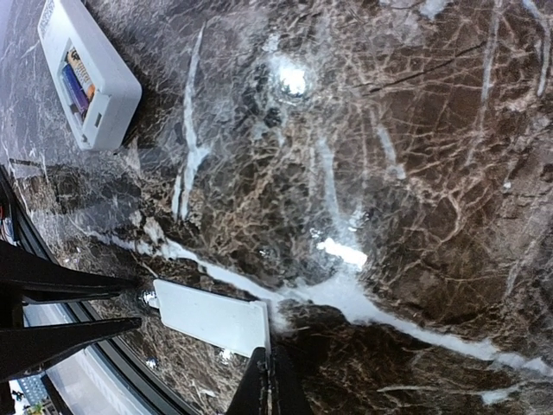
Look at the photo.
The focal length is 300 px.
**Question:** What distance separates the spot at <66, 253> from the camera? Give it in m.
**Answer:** 0.196 m.

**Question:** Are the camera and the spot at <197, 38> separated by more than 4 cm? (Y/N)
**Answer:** Y.

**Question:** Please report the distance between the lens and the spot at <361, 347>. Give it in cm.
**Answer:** 7.8 cm.

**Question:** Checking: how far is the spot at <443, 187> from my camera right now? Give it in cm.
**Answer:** 6.1 cm.

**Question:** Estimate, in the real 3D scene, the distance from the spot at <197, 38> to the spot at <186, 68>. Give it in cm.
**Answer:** 1.2 cm.

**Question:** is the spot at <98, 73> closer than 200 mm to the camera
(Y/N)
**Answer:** Y.

